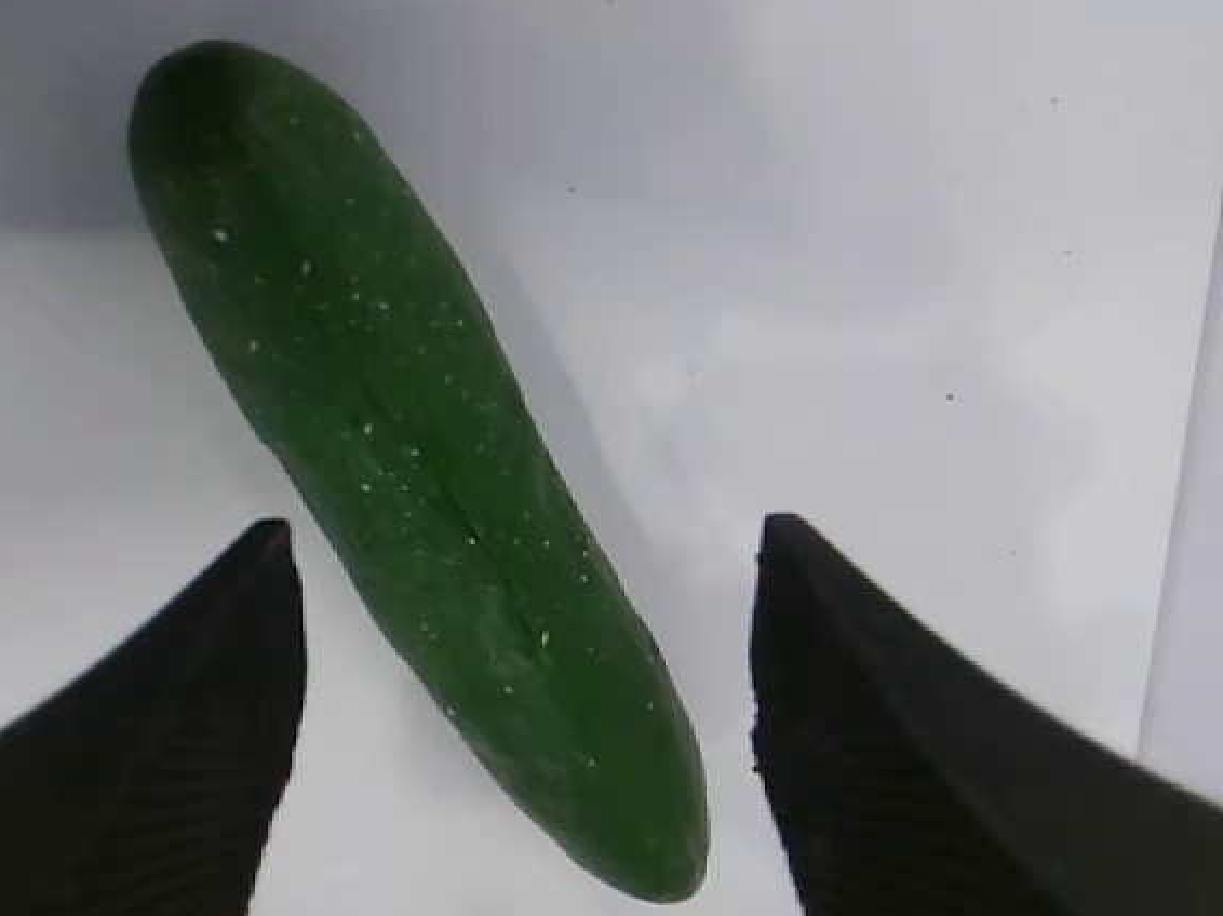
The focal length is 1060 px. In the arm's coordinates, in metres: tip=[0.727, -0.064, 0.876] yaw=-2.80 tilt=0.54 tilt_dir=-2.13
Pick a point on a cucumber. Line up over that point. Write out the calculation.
Cucumber: at (331, 303)
Spot straight below the gripper: (388, 503)
Error right in the image ≈ -0.007 m
Error up in the image ≈ 0.031 m
Image right, in the arm's axes = (cos(yaw), sin(yaw)) = (cos(-2.80), sin(-2.80)) = (-0.942, -0.335)
Image up, in the arm's axes = (-sin(yaw), cos(yaw)) = (0.335, -0.942)
Move = error right × image right + error up × image up = -0.007 × (-0.942, -0.335) + 0.031 × (0.335, -0.942) = (0.017, -0.027) m
Target = tip + move = (0.727, -0.064) + (0.017, -0.027) = (0.744, -0.091) m
Distance to move = √(0.017² + (-0.027)²) = 0.032 m
Lined up before the move (within 0.02 m)? 0.032 ≥ 0.02, so no
